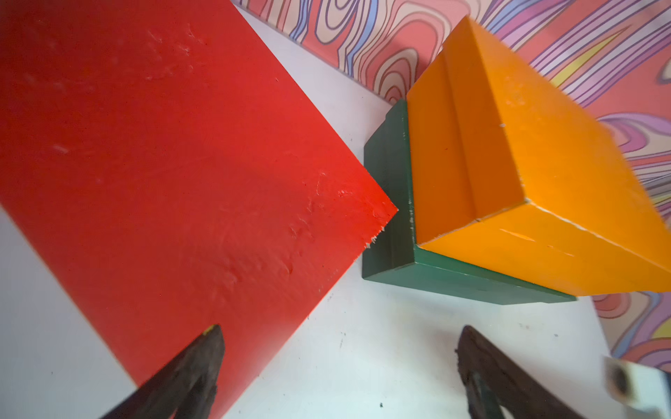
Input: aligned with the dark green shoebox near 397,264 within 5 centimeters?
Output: no
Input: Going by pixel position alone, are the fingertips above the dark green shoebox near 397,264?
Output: no
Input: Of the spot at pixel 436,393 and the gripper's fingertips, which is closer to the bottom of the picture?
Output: the spot at pixel 436,393
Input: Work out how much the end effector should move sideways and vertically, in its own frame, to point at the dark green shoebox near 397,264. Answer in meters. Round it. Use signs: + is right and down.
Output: 0.07, 0.10
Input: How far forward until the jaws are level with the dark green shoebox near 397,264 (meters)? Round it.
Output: 0.16
